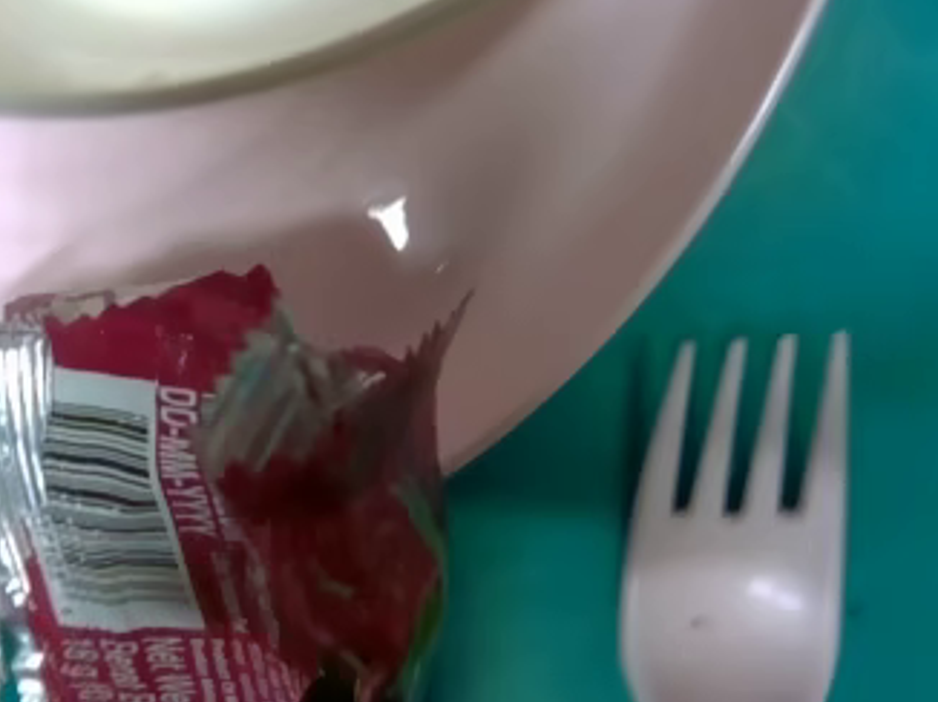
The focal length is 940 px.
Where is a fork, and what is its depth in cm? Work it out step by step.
Location: (729, 622)
Endpoints: (622, 614), (837, 625)
Apparent size = sqrt((837 - 622)^2 + (625 - 614)^2) = 215 px
Real size: about 2.5 cm
Distance from the camera = focal length * real size / apparent size = 940 * 2.5 / 215 = 10.9 cm
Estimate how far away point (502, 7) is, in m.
0.101
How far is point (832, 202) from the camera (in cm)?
10.4
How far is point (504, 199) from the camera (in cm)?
10.4
